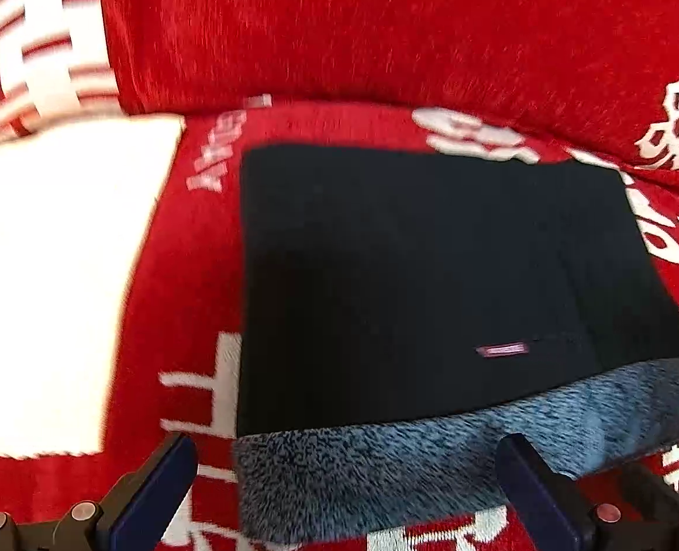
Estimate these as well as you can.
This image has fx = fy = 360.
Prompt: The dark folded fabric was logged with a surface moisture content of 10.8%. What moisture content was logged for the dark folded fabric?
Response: 10.8%

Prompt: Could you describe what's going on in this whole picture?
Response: A dark, folded piece of fabric with a small pinkish tag lies on a plush red cloth with white designs, with a fuzzy blue-grey strip along its near edge. A plain, bright white sheet-like item is at the left. Two dark gripper fingers reach in from the bottom of the view.

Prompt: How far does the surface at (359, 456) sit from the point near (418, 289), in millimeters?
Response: 74 mm.

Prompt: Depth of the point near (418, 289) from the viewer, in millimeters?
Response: 150 mm.

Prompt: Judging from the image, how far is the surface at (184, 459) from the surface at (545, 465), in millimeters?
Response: 110 mm.

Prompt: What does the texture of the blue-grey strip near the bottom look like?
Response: Fuzzy and speckled

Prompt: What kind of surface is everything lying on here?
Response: A soft red fabric, like a blanket

